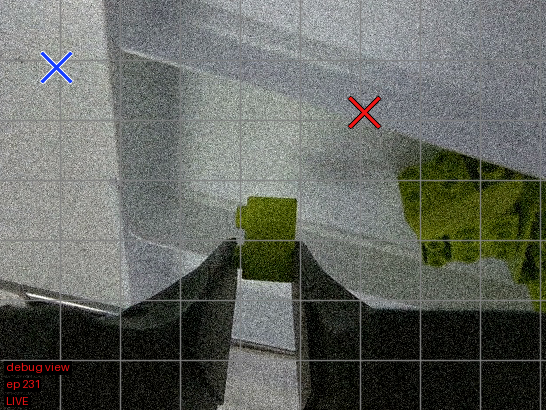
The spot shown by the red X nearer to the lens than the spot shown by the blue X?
Yes
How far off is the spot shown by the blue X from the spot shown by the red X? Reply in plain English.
roughly 14.3 cm
